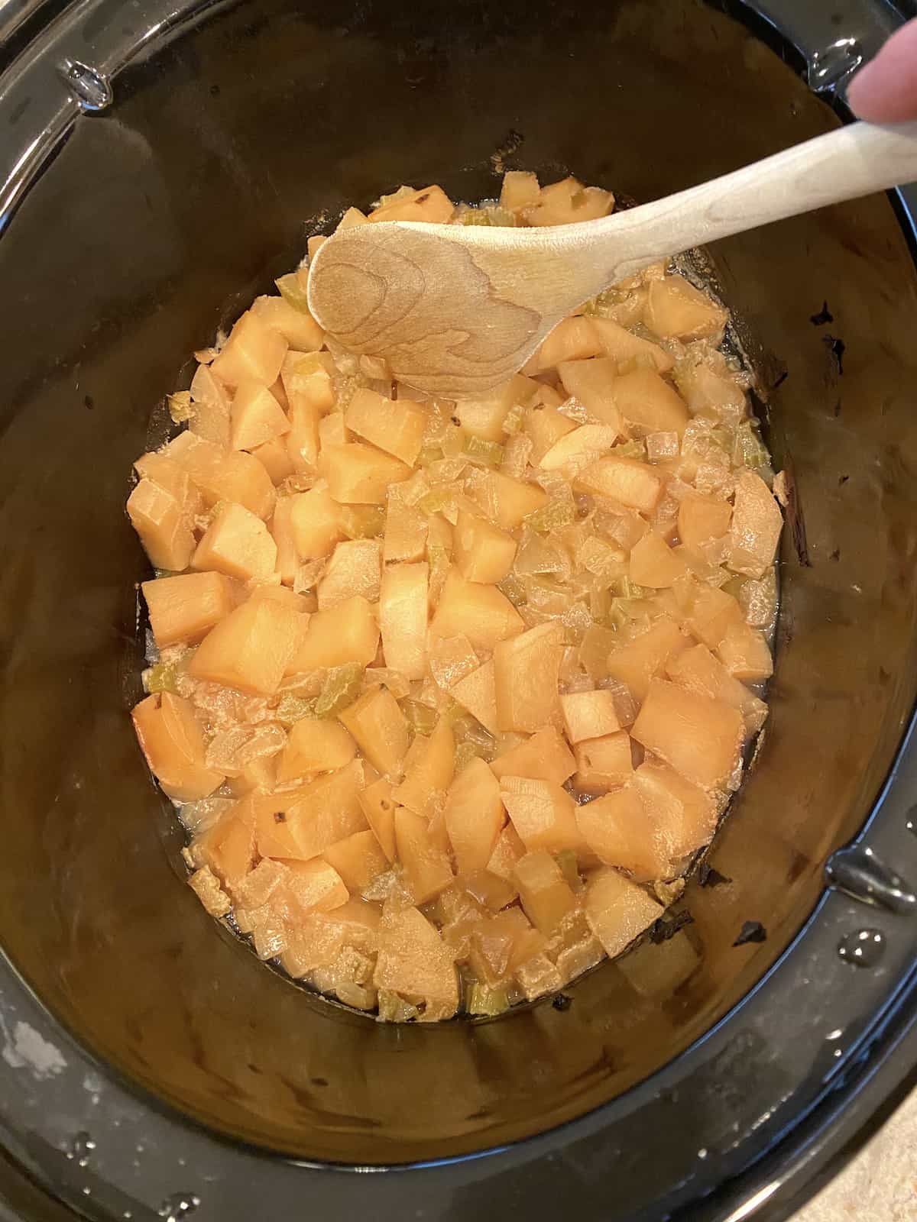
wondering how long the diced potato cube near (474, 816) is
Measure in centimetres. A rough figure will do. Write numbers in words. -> three centimetres
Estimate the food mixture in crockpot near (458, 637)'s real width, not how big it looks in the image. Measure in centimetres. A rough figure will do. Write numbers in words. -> nineteen centimetres
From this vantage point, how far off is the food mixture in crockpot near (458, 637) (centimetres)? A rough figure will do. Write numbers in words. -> thirty-three centimetres
